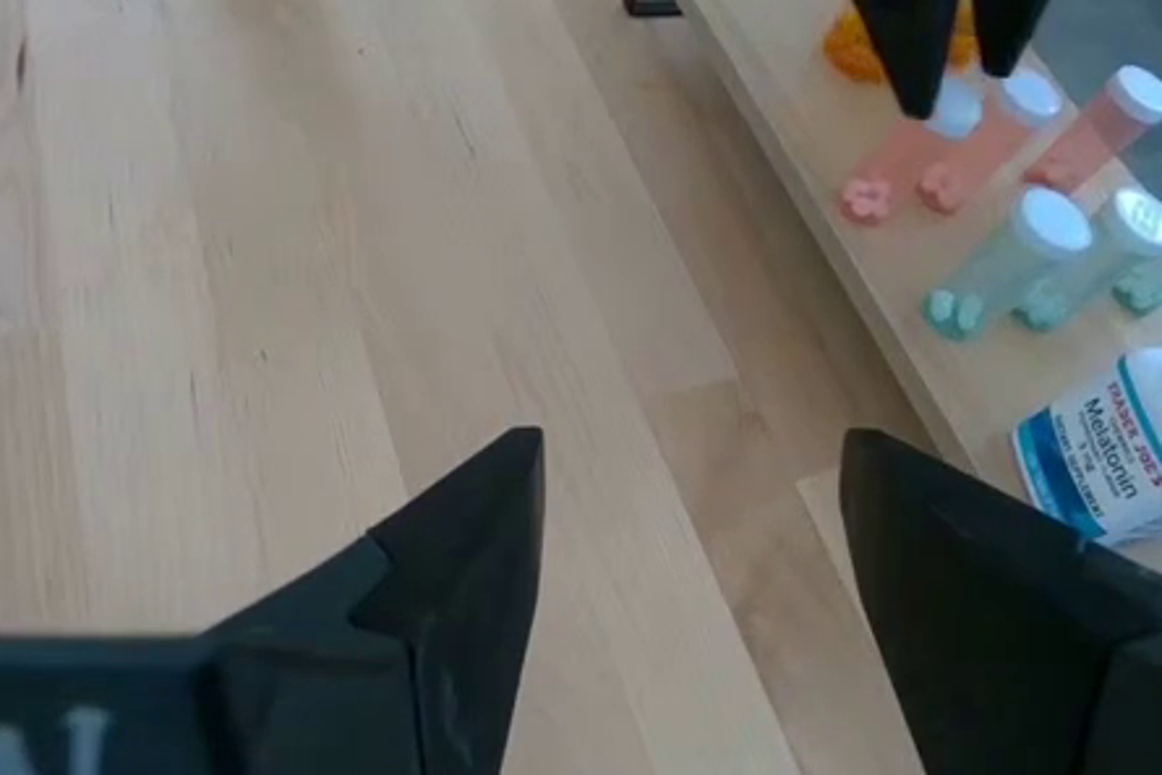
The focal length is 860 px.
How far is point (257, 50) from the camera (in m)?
0.368
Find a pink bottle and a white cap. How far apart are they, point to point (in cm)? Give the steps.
Pink bottle: at (1030, 100), depth ≈ 31.9 cm
White cap: at (1145, 100), depth ≈ 34.5 cm
Difference across the image ≈ 6.1 cm
Depth difference = 34.5 − 31.9 = 2.6 cm
Total distance = √(difference across the image² + depth difference²) = √(6.1² + 2.6²) = 6.6 cm
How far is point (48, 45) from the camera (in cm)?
33.8
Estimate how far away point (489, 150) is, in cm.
37.5
